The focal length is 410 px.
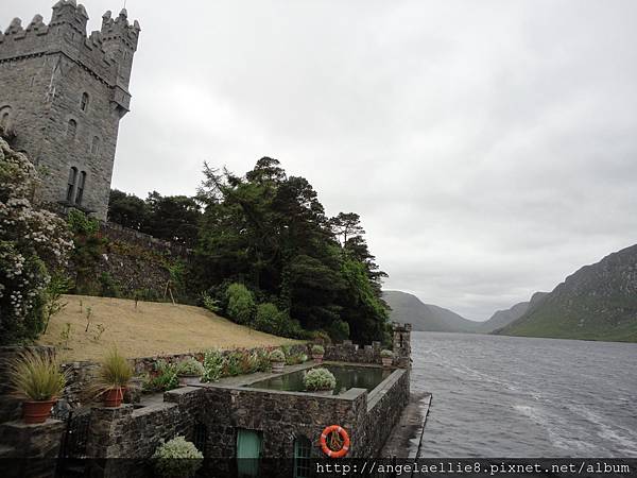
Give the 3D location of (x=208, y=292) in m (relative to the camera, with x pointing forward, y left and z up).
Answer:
(28.17, 7.54, -3.68)

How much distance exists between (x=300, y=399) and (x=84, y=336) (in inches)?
292

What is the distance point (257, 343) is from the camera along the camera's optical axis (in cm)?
2134

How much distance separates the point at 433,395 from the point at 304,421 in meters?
22.0

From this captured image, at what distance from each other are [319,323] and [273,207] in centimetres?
963

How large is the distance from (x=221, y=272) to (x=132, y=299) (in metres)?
8.51

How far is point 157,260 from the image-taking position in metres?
26.7

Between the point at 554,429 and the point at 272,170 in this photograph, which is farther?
the point at 272,170

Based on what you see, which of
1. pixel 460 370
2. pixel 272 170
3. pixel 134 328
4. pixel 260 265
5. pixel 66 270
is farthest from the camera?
pixel 460 370

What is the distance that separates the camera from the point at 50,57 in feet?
83.6

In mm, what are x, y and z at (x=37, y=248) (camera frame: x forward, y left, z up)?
(9586, 6554, -211)

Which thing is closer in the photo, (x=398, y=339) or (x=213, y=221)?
(x=398, y=339)

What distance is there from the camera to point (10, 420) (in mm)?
6488

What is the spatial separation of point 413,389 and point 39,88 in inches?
1231

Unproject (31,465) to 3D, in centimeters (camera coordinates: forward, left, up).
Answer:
(585, 409, -323)

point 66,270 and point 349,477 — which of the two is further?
point 66,270

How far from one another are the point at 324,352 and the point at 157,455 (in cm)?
1740

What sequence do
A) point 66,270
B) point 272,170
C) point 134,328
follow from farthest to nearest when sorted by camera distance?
point 272,170
point 66,270
point 134,328

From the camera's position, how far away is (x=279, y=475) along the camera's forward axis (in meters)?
8.80

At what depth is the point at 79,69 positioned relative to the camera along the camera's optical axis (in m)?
27.0

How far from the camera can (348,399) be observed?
8523mm

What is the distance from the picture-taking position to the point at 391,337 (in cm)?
4634

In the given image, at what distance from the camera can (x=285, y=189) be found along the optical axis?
30562 mm
